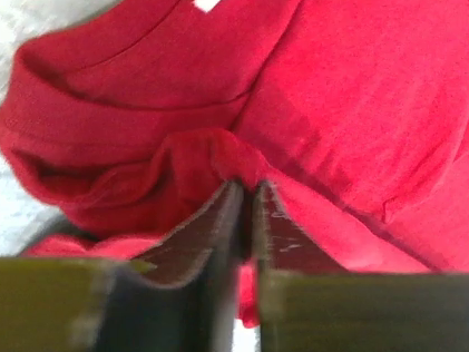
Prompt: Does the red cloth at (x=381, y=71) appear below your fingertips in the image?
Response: no

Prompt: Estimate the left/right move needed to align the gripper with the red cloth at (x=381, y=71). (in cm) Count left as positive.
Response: -6.6

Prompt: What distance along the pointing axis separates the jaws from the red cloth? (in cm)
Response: 9.5

